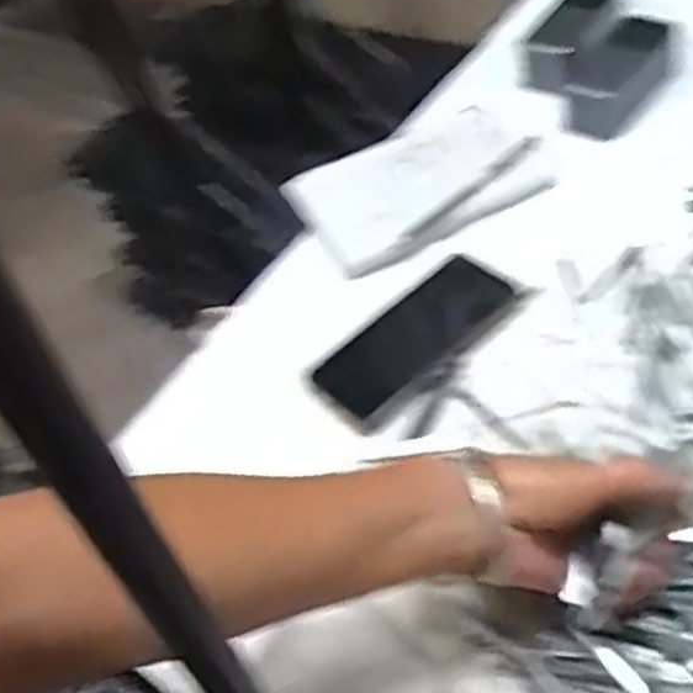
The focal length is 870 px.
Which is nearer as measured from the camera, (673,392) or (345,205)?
(673,392)

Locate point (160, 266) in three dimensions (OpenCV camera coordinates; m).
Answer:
(-0.294, -0.130, 1.447)

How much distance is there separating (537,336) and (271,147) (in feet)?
2.712

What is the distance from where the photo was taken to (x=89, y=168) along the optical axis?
136.4 centimetres

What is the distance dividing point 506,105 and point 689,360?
32.6 centimetres

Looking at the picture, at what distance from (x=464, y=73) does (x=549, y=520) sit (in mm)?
576

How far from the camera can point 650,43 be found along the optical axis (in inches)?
29.98

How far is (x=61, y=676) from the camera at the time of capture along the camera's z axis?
0.340 metres

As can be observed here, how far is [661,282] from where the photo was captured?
0.629 metres

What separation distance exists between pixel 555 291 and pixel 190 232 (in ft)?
2.611

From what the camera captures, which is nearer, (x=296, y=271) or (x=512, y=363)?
(x=512, y=363)

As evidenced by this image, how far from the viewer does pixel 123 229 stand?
1435mm

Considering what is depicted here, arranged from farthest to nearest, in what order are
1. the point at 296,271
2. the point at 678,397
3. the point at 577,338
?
the point at 296,271 → the point at 577,338 → the point at 678,397

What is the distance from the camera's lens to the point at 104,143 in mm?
1345

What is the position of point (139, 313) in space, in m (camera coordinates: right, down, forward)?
(-0.357, -0.061, 1.594)

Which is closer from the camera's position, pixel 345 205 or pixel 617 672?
pixel 617 672

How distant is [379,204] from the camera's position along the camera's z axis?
2.323 feet

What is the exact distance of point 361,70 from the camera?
4.110 feet

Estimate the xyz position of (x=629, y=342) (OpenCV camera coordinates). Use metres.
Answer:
(0.199, -0.003, 0.599)

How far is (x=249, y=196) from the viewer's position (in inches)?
47.43

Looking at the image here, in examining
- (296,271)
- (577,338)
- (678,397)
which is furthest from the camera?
(296,271)

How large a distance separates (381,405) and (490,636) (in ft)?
0.588

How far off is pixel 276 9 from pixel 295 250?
87.4 cm
